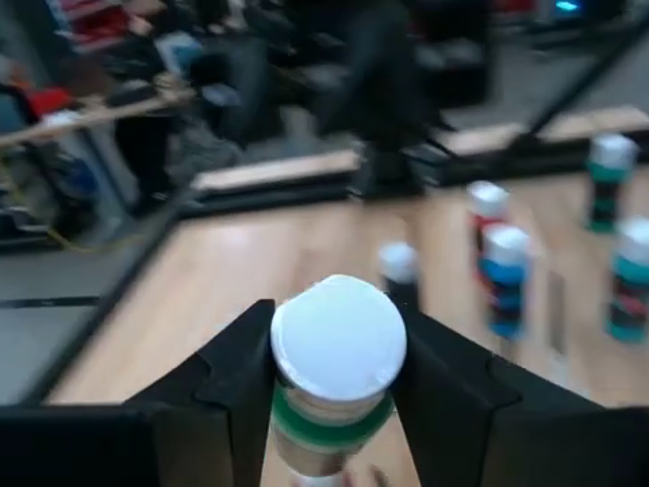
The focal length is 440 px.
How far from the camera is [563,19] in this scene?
3506mm

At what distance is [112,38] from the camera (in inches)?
161.09

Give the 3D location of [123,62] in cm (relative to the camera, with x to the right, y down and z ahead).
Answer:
(-101.2, -90.8, 212.5)

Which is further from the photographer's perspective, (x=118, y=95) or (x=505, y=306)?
(x=118, y=95)

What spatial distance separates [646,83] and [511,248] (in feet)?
10.049

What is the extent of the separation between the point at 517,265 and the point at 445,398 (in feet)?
1.037

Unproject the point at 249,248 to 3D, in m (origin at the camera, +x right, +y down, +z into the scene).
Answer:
(-0.109, 0.007, 0.620)

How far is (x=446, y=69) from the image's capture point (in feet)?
0.810

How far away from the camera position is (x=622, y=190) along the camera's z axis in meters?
0.456

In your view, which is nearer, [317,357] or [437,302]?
[317,357]

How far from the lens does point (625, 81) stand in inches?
109.67

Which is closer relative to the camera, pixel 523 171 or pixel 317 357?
pixel 317 357

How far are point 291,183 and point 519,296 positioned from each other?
43.6 cm

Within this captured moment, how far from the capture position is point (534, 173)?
59.8 cm

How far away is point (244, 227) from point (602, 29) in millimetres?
3808

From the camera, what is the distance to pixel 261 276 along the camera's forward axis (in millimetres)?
559

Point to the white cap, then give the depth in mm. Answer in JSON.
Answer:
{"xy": [338, 337], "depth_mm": 85}

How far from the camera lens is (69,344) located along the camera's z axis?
502 mm
